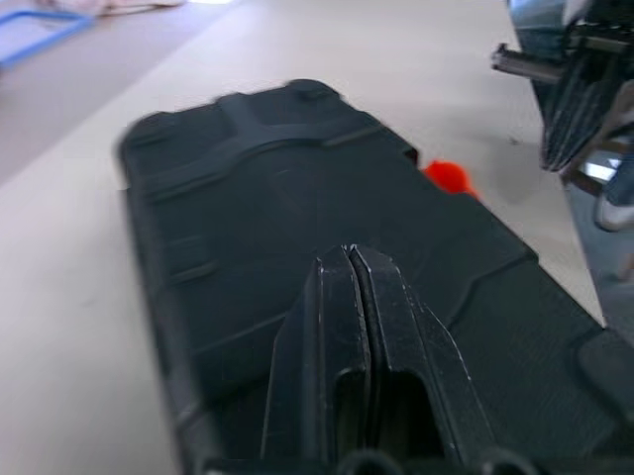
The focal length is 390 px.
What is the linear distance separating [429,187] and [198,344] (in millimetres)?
110

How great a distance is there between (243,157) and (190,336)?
0.10m

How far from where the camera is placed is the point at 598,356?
109 mm

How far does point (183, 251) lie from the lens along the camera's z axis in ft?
0.45

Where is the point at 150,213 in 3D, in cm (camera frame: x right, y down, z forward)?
(-6.6, -1.0, 15.4)

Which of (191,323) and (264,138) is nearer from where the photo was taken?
(191,323)

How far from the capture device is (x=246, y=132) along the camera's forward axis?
7.93 inches

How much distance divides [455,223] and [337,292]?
0.301 feet

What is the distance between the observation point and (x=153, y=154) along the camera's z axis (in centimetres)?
18.9

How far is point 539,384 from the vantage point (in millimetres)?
105

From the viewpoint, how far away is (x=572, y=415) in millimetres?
99

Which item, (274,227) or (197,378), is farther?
(274,227)

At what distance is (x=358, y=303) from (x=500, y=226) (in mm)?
102

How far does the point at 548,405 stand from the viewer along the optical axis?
101 millimetres

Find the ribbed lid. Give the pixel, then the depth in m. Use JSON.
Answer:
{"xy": [248, 197], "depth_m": 0.161}

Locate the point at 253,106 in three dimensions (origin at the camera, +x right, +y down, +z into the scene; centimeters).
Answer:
(-3.6, -7.5, 22.2)

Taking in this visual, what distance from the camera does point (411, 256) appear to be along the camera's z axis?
0.14 meters

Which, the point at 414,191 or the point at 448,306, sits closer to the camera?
the point at 448,306
